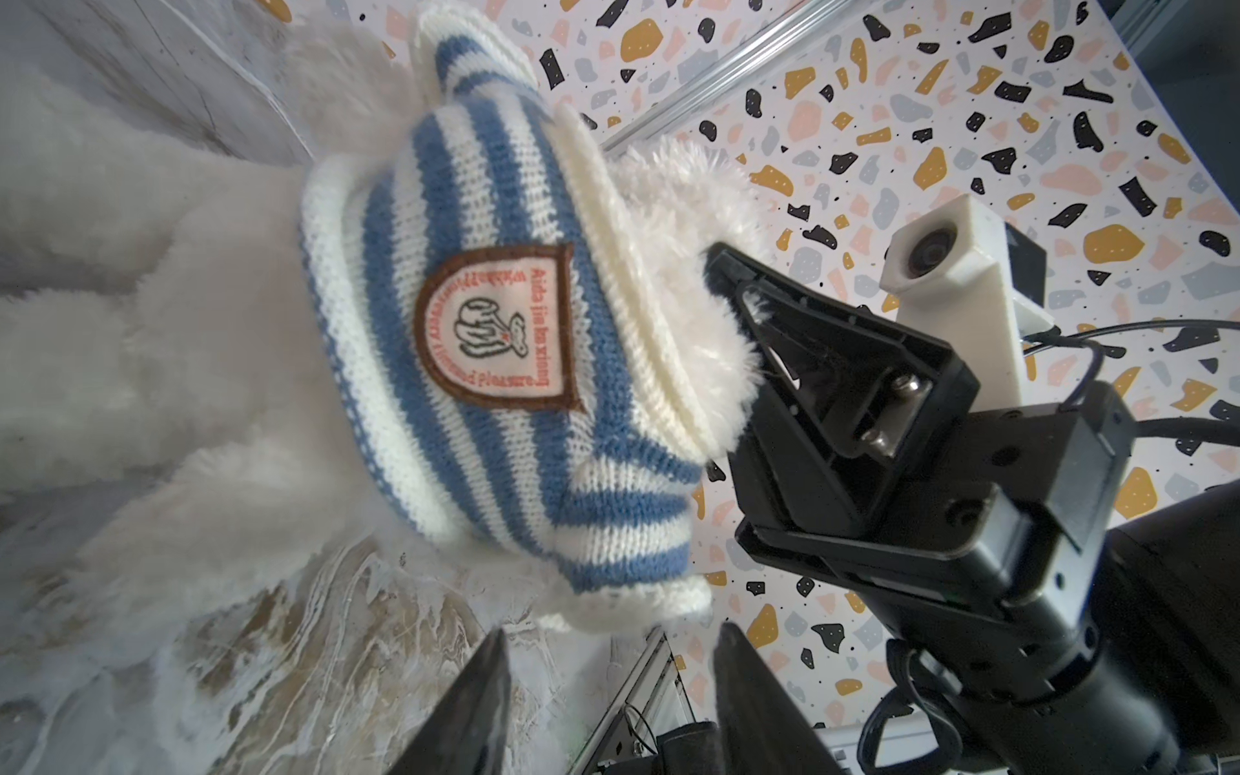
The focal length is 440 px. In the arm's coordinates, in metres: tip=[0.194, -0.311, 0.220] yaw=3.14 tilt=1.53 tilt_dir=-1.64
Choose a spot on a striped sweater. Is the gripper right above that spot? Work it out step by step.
Striped sweater: pixel (470, 302)
Spot straight below the gripper: (607, 660)
Offset right in the image ≈ -0.069 m
Offset up in the image ≈ 0.031 m
Image right, in the arm's axes = (cos(yaw), sin(yaw)) = (cos(3.14), sin(3.14)) = (-1.000, 0.002)
Image up, in the arm's axes = (-sin(yaw), cos(yaw)) = (-0.002, -1.000)
Move = offset right · image right + offset up · image up = -0.069 · (-1.000, 0.002) + 0.031 · (-0.002, -1.000) = (0.069, -0.031) m
New position = tip + move = (0.194, -0.311) + (0.069, -0.031) = (0.263, -0.342) m
Length of the move = √(0.069² + (-0.031)²) = 0.076 m
Lined up (within 0.02 m)? 0.076 ≥ 0.02, so no
